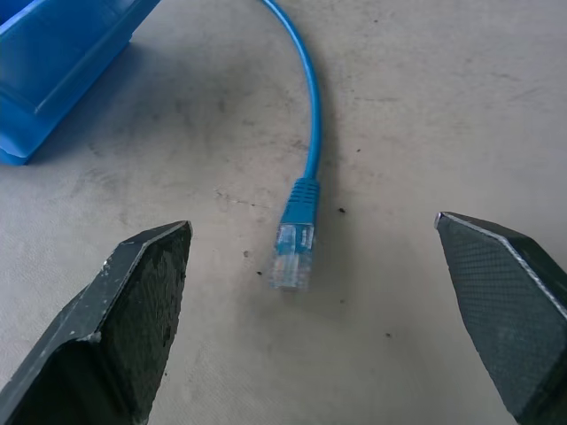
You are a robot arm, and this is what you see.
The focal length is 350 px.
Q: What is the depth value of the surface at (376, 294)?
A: Roughly 106 mm.
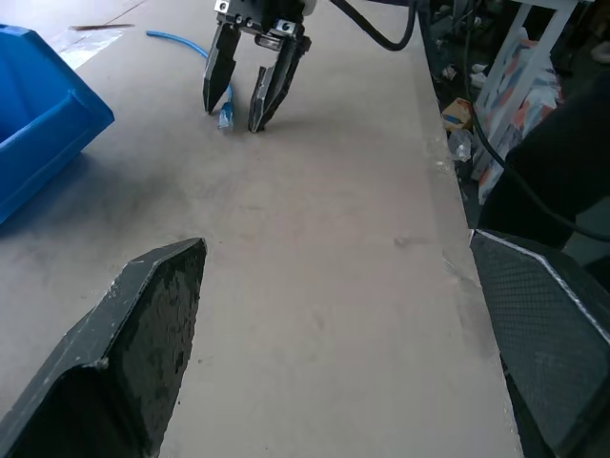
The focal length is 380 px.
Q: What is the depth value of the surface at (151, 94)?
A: Roughly 321 mm.
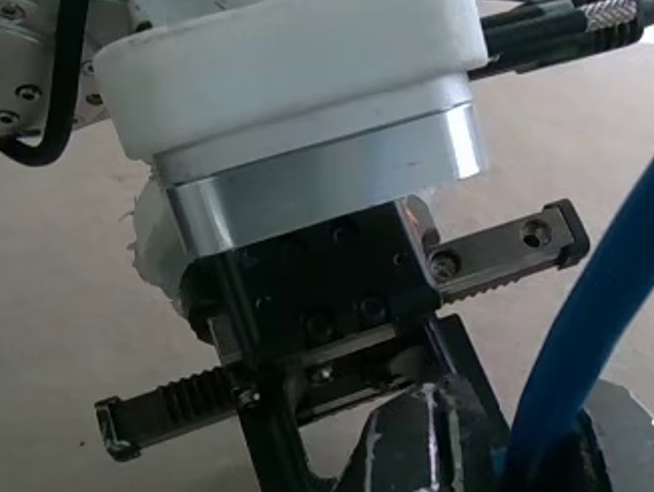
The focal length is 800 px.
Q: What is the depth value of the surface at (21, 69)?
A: Roughly 212 mm.
